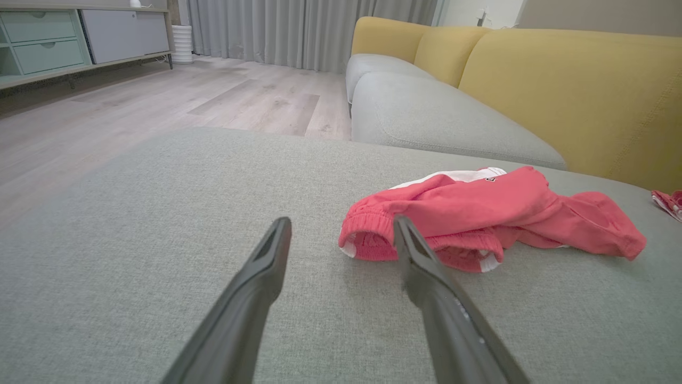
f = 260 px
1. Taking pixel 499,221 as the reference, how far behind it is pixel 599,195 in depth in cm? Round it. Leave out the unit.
10
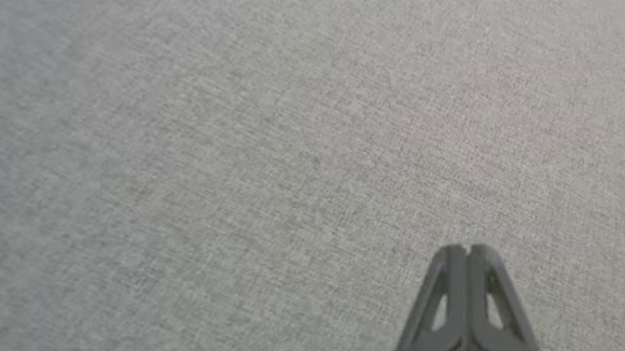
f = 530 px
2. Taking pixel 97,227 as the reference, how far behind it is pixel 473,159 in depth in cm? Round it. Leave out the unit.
3
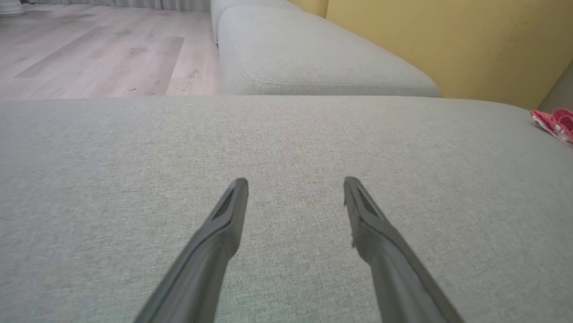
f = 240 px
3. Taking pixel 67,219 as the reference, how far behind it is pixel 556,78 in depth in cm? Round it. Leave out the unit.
47
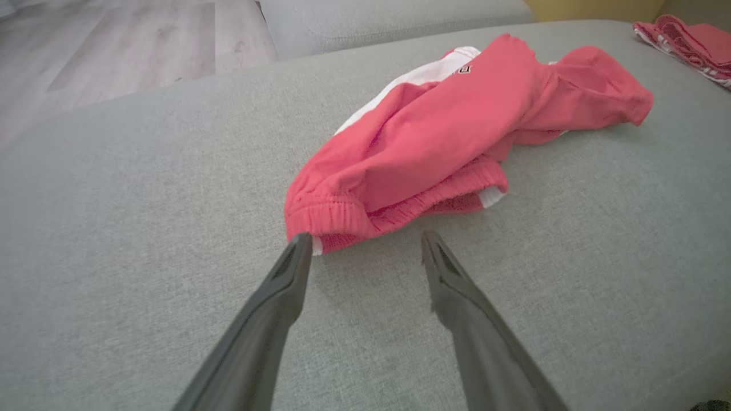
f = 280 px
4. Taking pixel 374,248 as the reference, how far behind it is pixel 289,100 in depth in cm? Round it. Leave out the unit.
10
